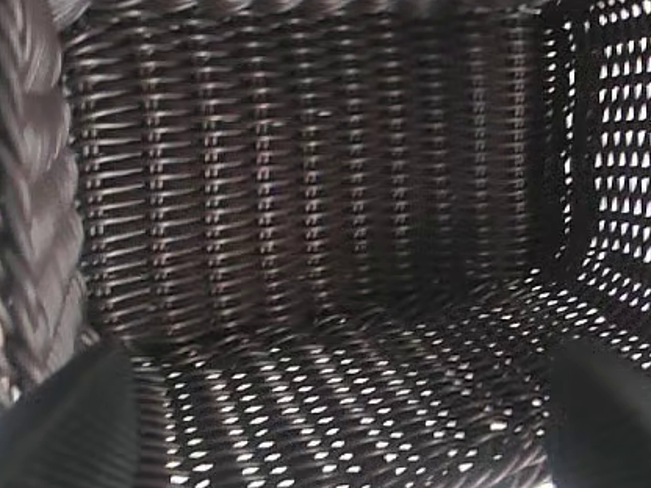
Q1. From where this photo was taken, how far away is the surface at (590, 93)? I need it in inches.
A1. about 13.0 inches

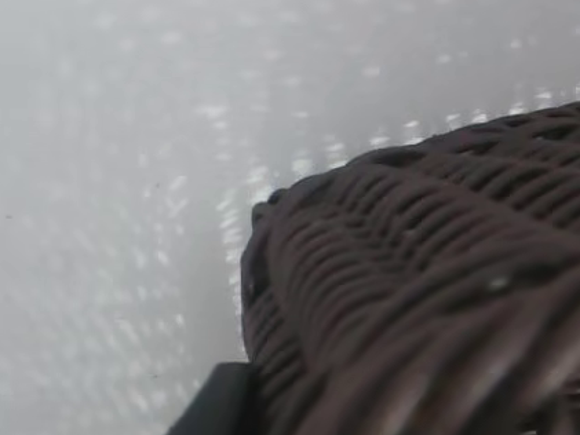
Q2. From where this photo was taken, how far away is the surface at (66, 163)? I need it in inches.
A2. about 6.0 inches

